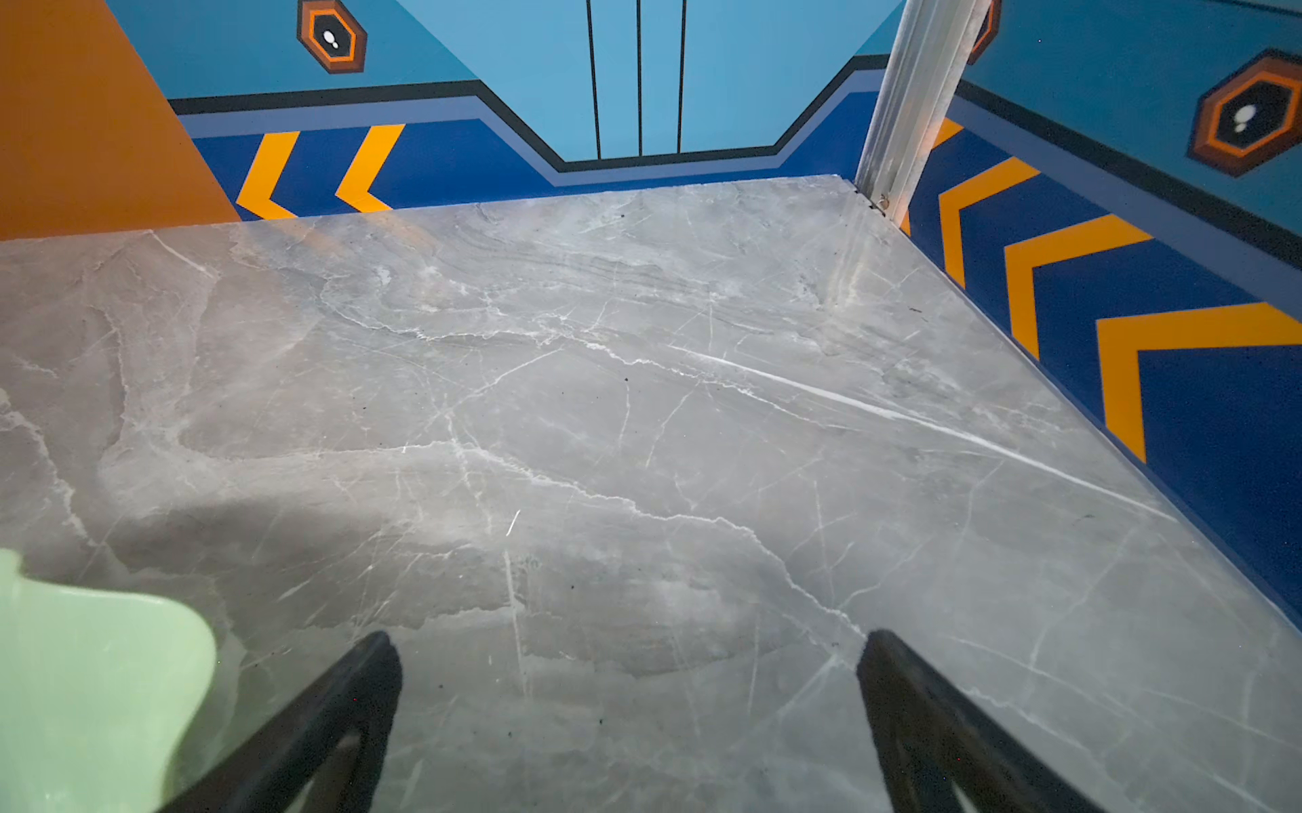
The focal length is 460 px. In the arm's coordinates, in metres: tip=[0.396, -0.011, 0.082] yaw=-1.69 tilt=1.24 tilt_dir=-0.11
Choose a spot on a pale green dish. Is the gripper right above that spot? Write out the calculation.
Pale green dish: pixel (106, 658)
Spot straight below the gripper: (636, 731)
Gap right in the image ≈ -0.130 m
Gap up in the image ≈ 0.006 m
Image right, in the arm's axes = (cos(yaw), sin(yaw)) = (cos(-1.69), sin(-1.69)) = (-0.119, -0.993)
Image up, in the arm's axes = (-sin(yaw), cos(yaw)) = (0.993, -0.119)
Move = gap right * image right + gap up * image up = -0.130 * (-0.119, -0.993) + 0.006 * (0.993, -0.119) = (0.021, 0.128) m
Goal = tip + move = (0.396, -0.011) + (0.021, 0.128) = (0.417, 0.117) m
Length of the move = sqrt(0.021^2 + 0.128^2) = 0.130 m
Lined up (within 0.02 m)? 0.130 >= 0.02, so no
